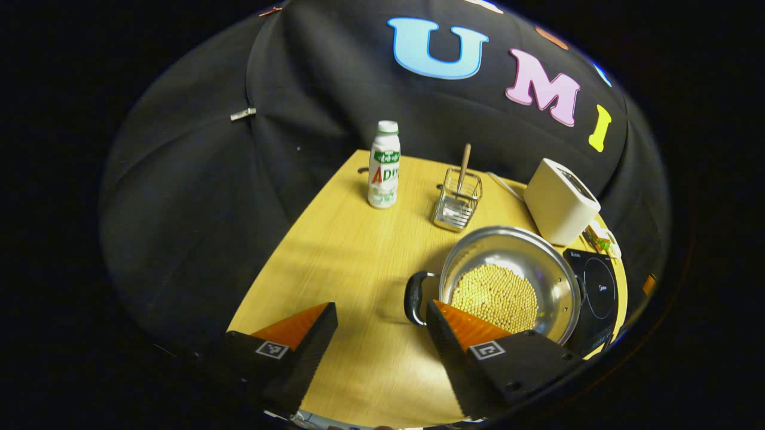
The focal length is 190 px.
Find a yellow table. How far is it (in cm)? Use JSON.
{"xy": [334, 251], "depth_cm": 32.2}
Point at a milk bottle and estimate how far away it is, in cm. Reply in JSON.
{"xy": [383, 165], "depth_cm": 33.5}
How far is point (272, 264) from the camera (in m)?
0.281
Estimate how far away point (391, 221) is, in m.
0.390
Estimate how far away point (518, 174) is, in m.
0.664
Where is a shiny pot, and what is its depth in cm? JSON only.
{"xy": [508, 281], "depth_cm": 28.1}
